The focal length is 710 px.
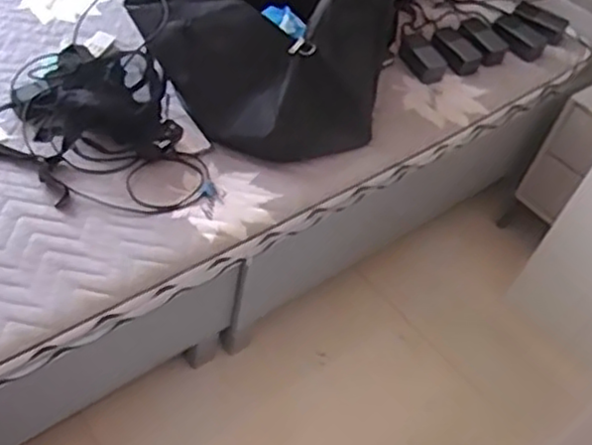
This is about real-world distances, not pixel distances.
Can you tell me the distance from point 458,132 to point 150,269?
769mm

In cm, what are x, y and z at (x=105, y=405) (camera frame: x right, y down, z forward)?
(-41.7, 40.3, 150.0)

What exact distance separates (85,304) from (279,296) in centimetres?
51.0

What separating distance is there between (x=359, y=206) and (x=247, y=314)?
1.061ft

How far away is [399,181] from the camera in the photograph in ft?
5.133

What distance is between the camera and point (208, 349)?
1.636 meters

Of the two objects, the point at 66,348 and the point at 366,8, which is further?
the point at 366,8

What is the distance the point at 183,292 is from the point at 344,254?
0.474m

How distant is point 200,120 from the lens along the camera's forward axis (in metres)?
1.498

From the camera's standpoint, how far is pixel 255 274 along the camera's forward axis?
140.1cm

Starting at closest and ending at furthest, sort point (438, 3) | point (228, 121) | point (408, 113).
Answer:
point (228, 121) → point (408, 113) → point (438, 3)

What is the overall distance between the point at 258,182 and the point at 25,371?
59.4cm

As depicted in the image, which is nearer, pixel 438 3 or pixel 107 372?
pixel 107 372

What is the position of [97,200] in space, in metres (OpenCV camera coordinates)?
(-0.378, -0.042, 1.325)

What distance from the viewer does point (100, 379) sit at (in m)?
1.264

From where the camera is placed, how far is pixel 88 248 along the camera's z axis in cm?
125.0

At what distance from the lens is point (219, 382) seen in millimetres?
1635

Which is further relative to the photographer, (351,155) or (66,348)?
(351,155)

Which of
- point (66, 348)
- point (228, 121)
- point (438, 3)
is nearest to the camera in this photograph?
point (66, 348)

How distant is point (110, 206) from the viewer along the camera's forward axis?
51.98 inches

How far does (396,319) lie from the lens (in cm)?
185.8

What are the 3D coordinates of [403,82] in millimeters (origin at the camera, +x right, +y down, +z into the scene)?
(240, -319, 1737)

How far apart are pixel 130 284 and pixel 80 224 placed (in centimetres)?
16.3
